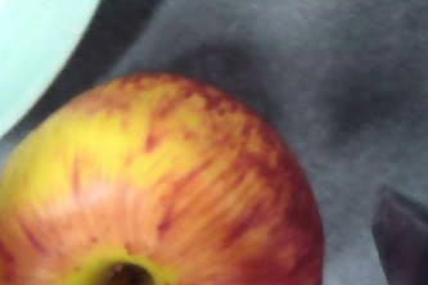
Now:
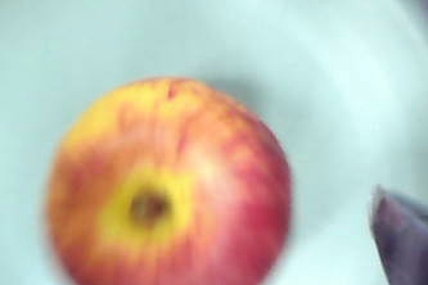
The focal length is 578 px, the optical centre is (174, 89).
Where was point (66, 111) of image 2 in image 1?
out of view
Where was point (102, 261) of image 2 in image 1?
moved
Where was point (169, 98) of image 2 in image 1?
moved
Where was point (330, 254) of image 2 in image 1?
out of view
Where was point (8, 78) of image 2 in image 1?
out of view
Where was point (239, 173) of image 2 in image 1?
moved
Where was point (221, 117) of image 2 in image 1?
moved
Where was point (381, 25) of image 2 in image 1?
out of view
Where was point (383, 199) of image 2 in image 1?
on the gripper
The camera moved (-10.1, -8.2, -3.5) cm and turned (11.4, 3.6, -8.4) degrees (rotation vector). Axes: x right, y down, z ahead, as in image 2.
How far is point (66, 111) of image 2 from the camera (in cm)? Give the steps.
Match in image 1: out of view, so can't triangulate
Depth ≈ 20.9 cm
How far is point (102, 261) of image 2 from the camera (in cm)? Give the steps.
Match in image 1: it moved, so can't triangulate
Depth ≈ 13.9 cm
